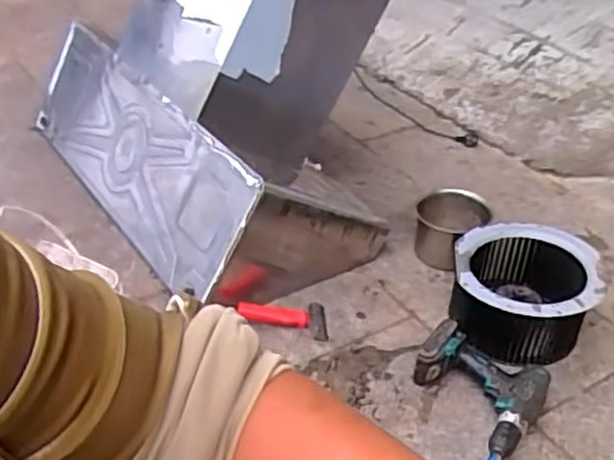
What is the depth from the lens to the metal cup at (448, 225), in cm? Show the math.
Edge pixels: (451, 188), (451, 271)
Physical size across the line of sight: about 17.0 cm
Apparent size = 271 - 188 = 83 px
Focal length: about 710 px
Depth = focal length * physical size / apparent size = 710 * 17.0 / 83 = 145.4 cm
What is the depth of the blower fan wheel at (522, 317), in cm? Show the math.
Edge pixels: (451, 294), (604, 294)
Physical size across the line of sight: about 27.0 cm
Apparent size = 604 - 451 = 153 px
Depth = focal length * physical size / apparent size = 710 * 27.0 / 153 = 125.3 cm
